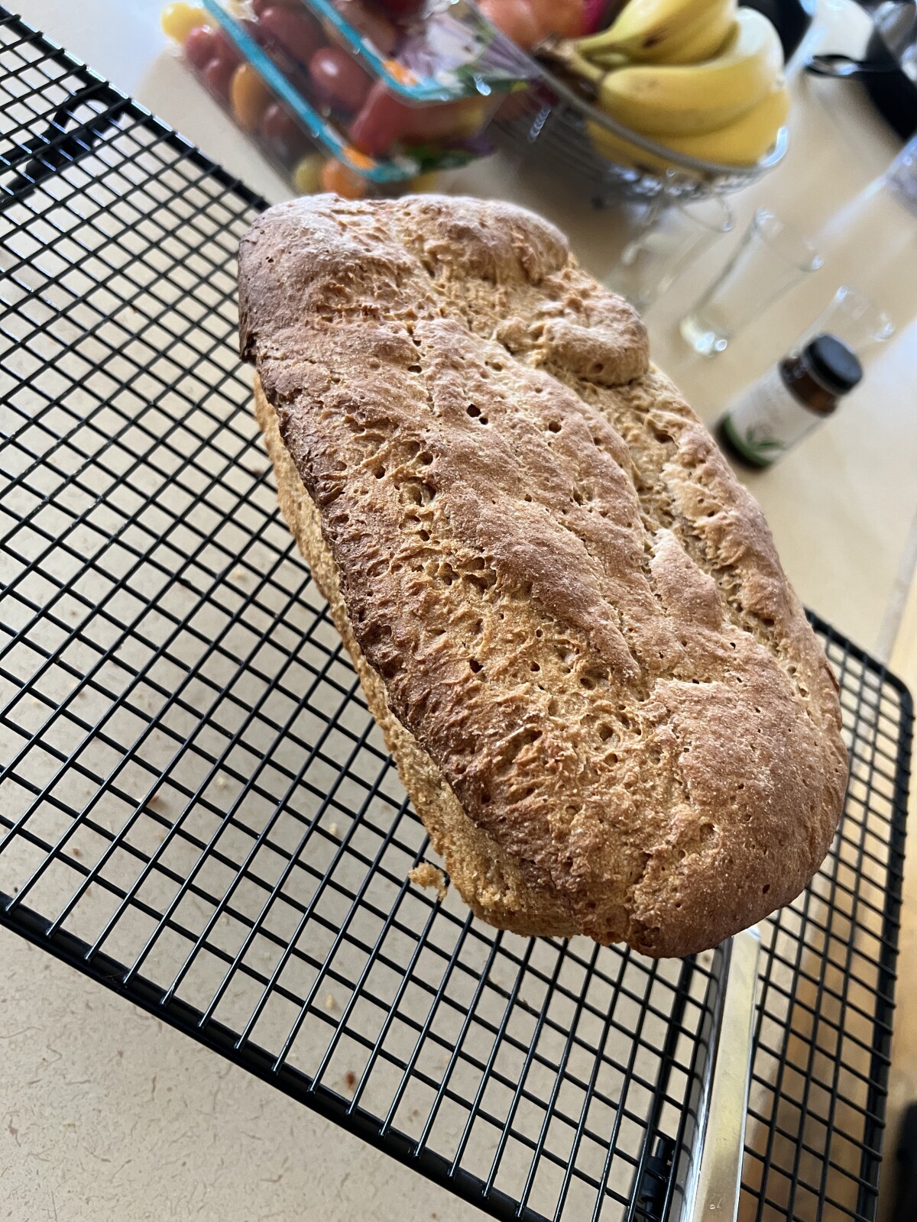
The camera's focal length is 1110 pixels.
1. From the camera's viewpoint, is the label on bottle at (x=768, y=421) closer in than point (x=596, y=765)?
No
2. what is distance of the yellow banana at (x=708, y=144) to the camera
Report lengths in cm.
70.6 cm, roughly.
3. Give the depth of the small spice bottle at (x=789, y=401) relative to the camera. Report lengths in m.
The small spice bottle at (x=789, y=401) sits about 0.692 m away.
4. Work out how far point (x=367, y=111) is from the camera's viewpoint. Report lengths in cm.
Approximately 67.1 cm.
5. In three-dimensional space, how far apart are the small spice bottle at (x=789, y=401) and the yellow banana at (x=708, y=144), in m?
Straight line: 0.173 m.
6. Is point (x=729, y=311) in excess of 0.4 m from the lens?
Yes
